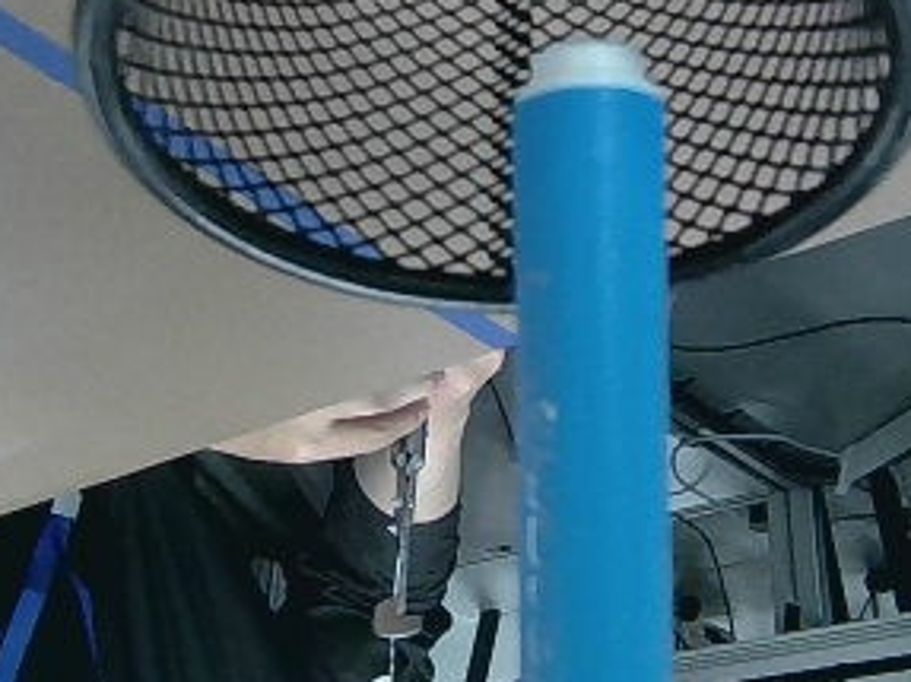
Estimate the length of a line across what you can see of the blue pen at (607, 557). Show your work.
Physical size ≈ 1.3 cm
Edges: (522, 559), (672, 557)
Apparent size = √((672 − 522)² + (559 − 557)²) = 150 px
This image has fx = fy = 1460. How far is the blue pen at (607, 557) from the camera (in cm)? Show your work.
Depth = focal length × physical size ÷ apparent size = 1460 × 1.3 ÷ 150 = 12.7 cm
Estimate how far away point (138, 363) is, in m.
0.43
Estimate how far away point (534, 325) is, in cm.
13.0
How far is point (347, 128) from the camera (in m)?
0.20
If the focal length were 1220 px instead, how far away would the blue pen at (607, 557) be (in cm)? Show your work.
Depth = focal length × physical size ÷ apparent size = 1220 × 1.3 ÷ 150 = 10.6 cm
